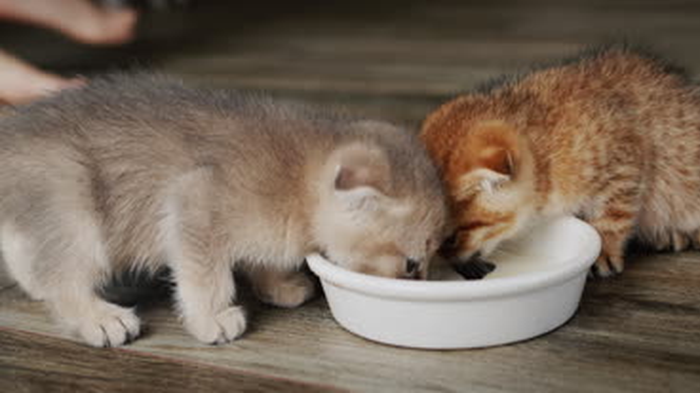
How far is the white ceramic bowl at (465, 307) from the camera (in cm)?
81.8
